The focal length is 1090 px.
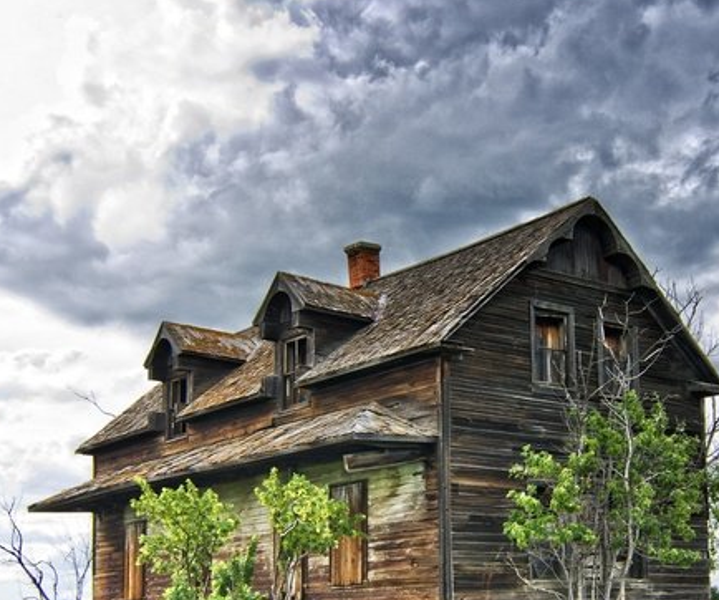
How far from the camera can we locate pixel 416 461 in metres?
20.7

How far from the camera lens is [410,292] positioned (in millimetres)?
25977

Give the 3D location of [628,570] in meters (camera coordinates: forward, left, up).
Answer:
(21.99, -5.64, -5.70)

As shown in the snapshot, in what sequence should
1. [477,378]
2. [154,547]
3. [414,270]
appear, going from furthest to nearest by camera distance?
[414,270] → [477,378] → [154,547]

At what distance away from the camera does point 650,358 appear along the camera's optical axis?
78.1ft

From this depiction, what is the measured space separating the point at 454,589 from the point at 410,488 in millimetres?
2178

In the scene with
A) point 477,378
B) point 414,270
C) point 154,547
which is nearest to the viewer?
point 154,547

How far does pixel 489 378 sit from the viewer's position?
21.5 metres

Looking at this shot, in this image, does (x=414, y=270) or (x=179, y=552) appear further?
(x=414, y=270)

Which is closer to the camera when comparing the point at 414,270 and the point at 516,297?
the point at 516,297

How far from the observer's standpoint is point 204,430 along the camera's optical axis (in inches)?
1150

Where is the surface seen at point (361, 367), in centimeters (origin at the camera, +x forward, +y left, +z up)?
(2230, -7, -140)

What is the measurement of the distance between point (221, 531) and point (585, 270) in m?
10.3

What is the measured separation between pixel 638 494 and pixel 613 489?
59 centimetres

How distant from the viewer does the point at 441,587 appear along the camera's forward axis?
64.3 ft

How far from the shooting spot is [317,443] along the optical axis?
19.9 meters

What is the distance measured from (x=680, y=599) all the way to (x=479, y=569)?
6251mm

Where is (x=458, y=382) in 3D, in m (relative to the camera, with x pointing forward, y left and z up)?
(21.02, -1.93, -1.61)

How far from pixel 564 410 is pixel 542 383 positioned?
757 millimetres

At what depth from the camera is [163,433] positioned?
31.3 m

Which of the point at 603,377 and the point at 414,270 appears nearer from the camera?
the point at 603,377

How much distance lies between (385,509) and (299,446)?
2.18 metres

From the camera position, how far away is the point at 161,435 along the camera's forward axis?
31458 mm
